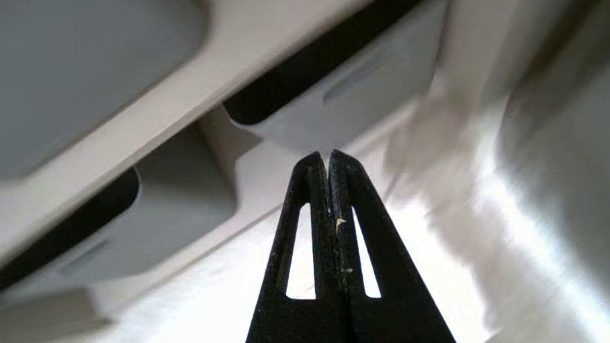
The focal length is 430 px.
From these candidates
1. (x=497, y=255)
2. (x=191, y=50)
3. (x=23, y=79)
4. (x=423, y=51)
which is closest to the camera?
(x=23, y=79)

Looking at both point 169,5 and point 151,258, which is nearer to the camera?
point 169,5

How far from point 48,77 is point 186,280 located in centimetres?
59.7

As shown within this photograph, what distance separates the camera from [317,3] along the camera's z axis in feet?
1.06

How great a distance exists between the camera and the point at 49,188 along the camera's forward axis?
13.92 inches

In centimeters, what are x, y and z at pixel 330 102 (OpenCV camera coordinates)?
(2.7, -7.6, 48.1)

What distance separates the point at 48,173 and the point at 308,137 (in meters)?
0.29

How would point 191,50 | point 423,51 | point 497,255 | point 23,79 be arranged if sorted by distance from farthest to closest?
point 497,255 → point 423,51 → point 191,50 → point 23,79

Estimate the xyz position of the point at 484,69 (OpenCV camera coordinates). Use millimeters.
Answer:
(200, -115, 497)

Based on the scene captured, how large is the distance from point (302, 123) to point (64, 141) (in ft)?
0.81

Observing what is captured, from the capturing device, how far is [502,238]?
2.210ft

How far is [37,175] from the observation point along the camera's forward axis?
13.96 inches

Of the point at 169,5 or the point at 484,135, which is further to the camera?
the point at 484,135

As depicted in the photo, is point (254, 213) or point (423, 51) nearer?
point (423, 51)

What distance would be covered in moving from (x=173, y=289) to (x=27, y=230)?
470 mm

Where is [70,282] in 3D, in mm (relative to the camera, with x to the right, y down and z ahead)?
(-311, 148, 559)

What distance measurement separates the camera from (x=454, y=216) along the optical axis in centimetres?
69.6

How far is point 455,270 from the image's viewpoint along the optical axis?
0.68 m

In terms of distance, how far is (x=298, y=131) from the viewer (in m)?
0.51

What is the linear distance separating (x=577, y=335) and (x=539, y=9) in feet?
1.62

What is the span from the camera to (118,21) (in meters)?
0.25

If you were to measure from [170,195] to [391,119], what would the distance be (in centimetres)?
36.7

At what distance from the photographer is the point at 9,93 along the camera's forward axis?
0.836 ft
